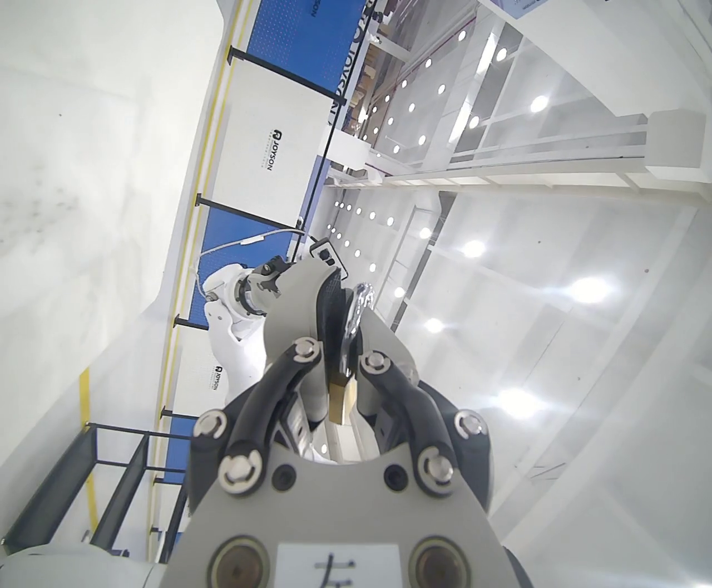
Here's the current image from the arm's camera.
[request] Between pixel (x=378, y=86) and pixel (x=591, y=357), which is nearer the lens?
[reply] pixel (x=591, y=357)
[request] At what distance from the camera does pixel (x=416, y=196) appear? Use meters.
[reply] 7.78
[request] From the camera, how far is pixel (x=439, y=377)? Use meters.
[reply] 6.53
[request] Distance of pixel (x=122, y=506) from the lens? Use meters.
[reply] 1.65
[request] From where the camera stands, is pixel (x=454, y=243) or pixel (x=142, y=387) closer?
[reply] pixel (x=142, y=387)
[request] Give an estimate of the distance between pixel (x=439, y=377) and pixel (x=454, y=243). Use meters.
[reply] 3.36
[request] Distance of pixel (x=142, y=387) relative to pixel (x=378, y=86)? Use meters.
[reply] 11.20
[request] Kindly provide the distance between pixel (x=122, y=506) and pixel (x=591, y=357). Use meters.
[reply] 6.35
